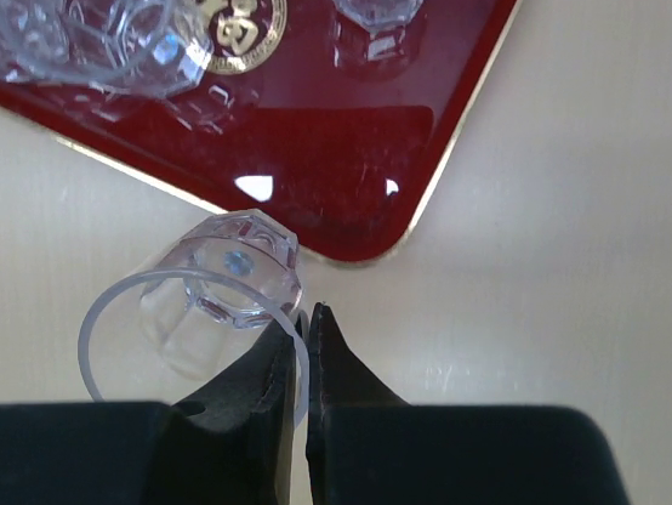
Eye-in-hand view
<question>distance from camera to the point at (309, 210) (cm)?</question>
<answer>approx. 22.7 cm</answer>
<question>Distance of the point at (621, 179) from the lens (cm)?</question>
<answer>approx. 22.2 cm</answer>
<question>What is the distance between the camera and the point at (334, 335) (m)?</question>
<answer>approx. 0.116 m</answer>
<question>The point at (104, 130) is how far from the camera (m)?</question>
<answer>approx. 0.226 m</answer>
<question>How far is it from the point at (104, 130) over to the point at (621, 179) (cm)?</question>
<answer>approx. 24.3 cm</answer>
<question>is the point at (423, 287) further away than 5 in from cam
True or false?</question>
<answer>true</answer>
